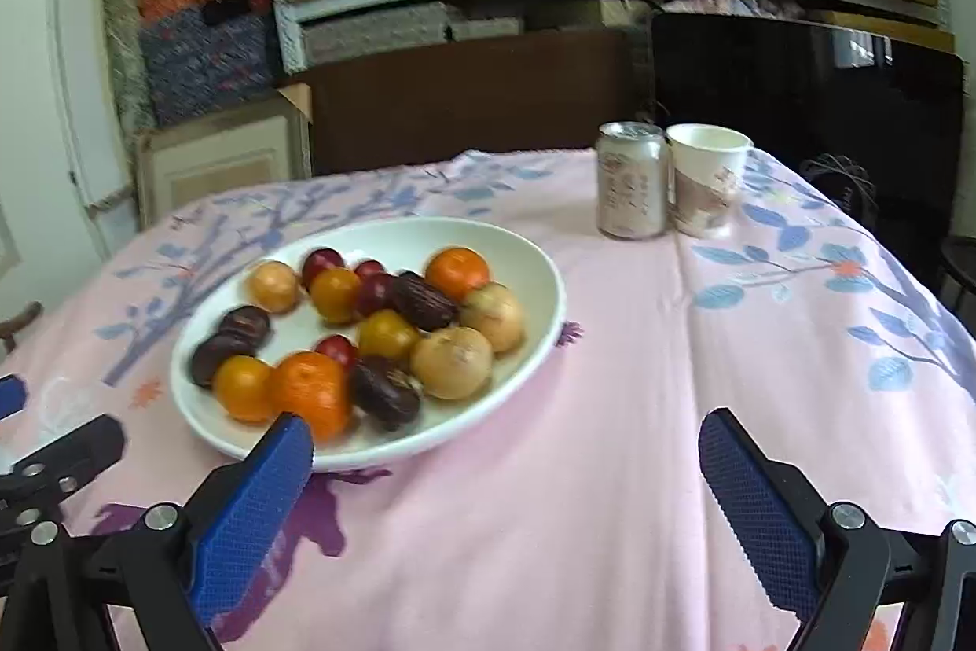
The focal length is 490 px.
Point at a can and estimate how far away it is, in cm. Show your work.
Position in the image: (632, 177)
Opposite edges: (598, 180), (667, 179)
Size in pixels = √((667 - 598)² + (180 - 179)²) = 69 px
True size ≈ 5.8 cm
Depth = focal length × true size / size in pixels = 490 × 5.8 / 69 = 41.2 cm
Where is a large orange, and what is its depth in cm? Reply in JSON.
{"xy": [310, 383], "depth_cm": 21.2}
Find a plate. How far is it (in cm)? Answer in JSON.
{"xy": [401, 244], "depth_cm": 38.8}
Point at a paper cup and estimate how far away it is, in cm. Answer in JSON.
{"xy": [707, 156], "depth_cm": 34.7}
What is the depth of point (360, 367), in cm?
21.9
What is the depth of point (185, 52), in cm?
115.1
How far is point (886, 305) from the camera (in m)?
0.258
